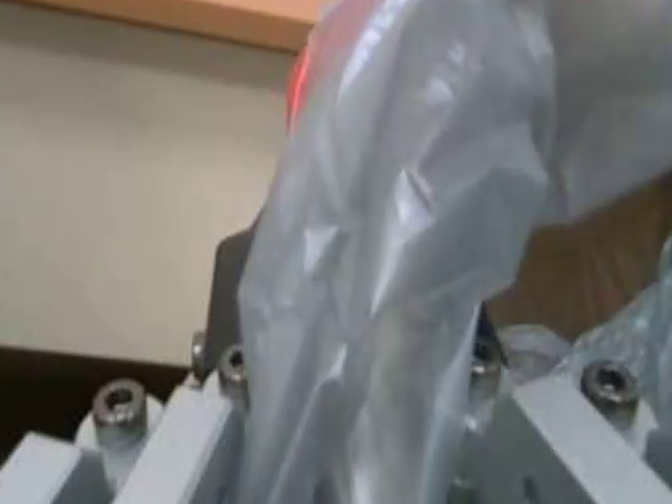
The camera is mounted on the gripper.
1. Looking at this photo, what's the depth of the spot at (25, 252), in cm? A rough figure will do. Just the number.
34
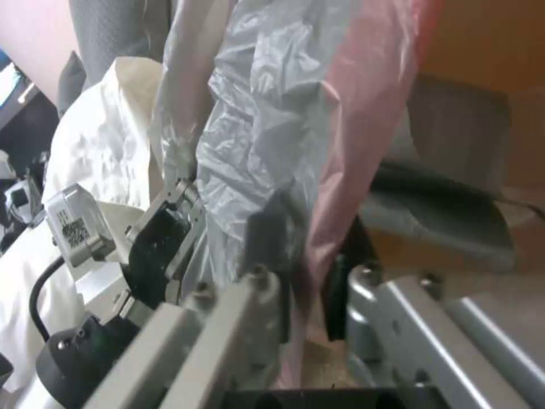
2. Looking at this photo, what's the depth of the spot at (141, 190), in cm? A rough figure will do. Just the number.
29
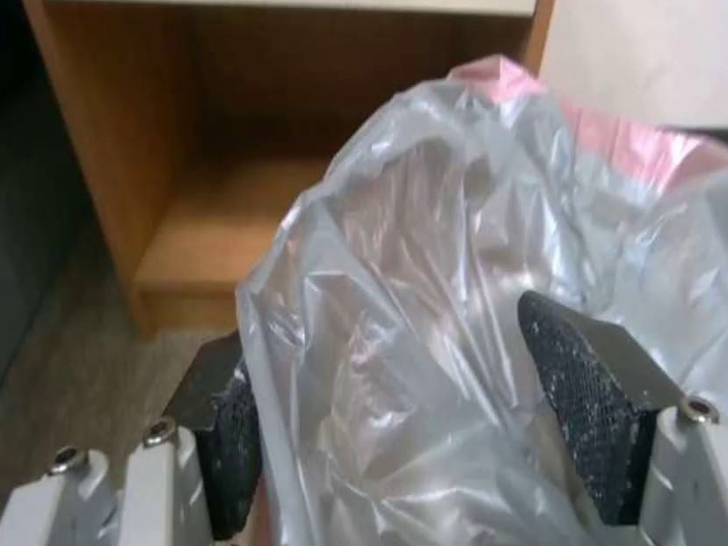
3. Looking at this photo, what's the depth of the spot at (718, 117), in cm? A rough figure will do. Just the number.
73
